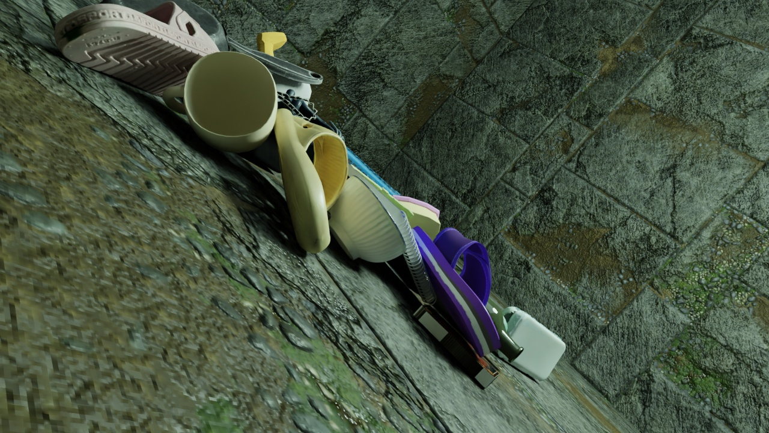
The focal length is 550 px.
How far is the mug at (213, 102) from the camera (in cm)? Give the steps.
Opposite edges: (193, 64), (268, 137)
Real size ~ 11.6 cm
Size in the image = sqrt((268 - 193)**2 + (137 - 64)**2) = 105 px
Distance from the camera = focal length * real size / size in the image = 550 * 11.6 / 105 = 60.8 cm
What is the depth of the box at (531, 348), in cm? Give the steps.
Opposite edges: (496, 322), (557, 363)
Real size ~ 13.8 cm
Size in the image = sqrt((557 - 496)**2 + (363 - 322)**2) = 73 px
Distance from the camera = focal length * real size / size in the image = 550 * 13.8 / 73 = 104.0 cm
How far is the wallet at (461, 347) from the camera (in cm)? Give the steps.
Opposite edges: (418, 307), (493, 382)
Real size ~ 13.3 cm
Size in the image = sqrt((493 - 418)**2 + (382 - 307)**2) = 106 px
Distance from the camera = focal length * real size / size in the image = 550 * 13.3 / 106 = 69.0 cm
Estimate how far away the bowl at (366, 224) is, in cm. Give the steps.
Opposite edges: (345, 180), (403, 253)
Real size ~ 11.6 cm
Size in the image = sqrt((403 - 345)**2 + (253 - 180)**2) = 93 px
Distance from the camera = focal length * real size / size in the image = 550 * 11.6 / 93 = 68.6 cm
